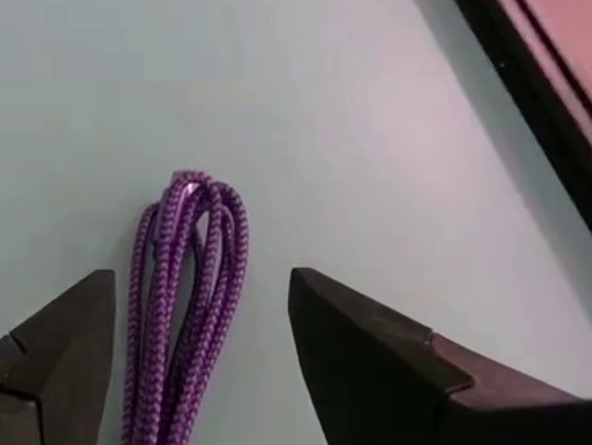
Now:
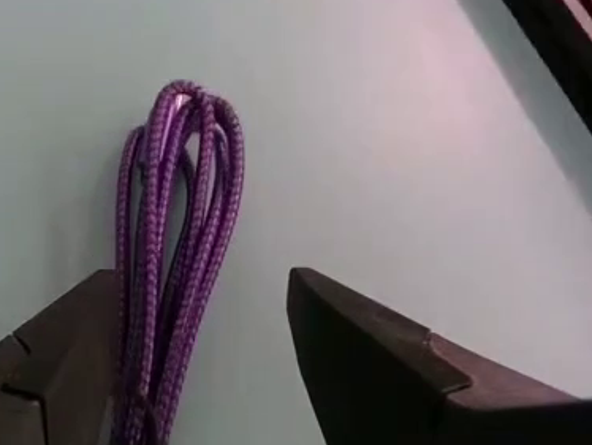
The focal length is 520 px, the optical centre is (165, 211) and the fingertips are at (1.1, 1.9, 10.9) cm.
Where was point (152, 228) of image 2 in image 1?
[163, 301]
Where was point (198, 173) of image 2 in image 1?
[206, 249]
